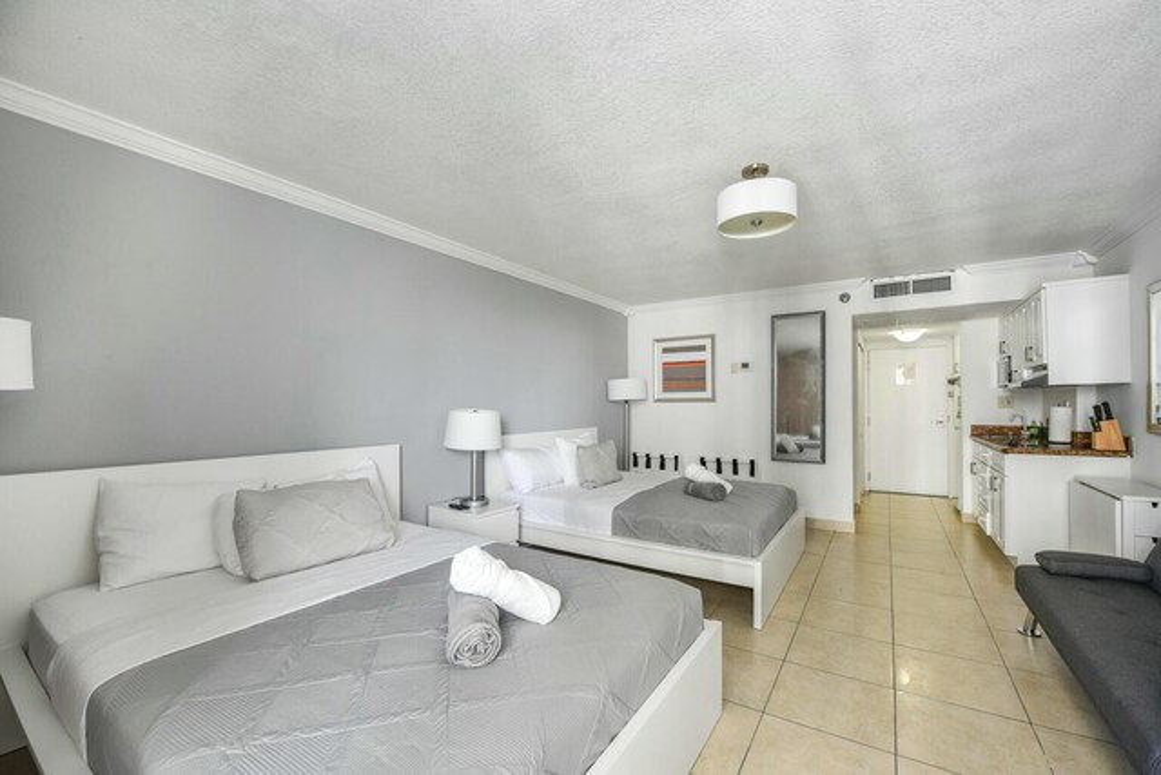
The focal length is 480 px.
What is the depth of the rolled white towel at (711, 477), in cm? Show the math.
Opposite edges: (684, 468), (732, 486)
True span ≈ 39.1 cm
Apparent span = √((732 − 684)² + (486 − 468)²) = 51 px
Distance from the camera = focal length × true span / apparent span = 480 × 39.1 / 51 = 368.0 cm
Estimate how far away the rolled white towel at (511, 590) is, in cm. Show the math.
Opposite edges: (450, 562), (561, 607)
True span ≈ 38.4 cm
Apparent span = √((561 − 450)² + (607 − 562)²) = 120 px
Distance from the camera = focal length × true span / apparent span = 480 × 38.4 / 120 = 153.6 cm
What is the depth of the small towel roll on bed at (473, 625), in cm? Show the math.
Opposite edges: (473, 595), (473, 668)
True span ≈ 20.2 cm
Apparent span = 668 − 595 = 73 px
Distance from the camera = focal length × true span / apparent span = 480 × 20.2 / 73 = 132.8 cm
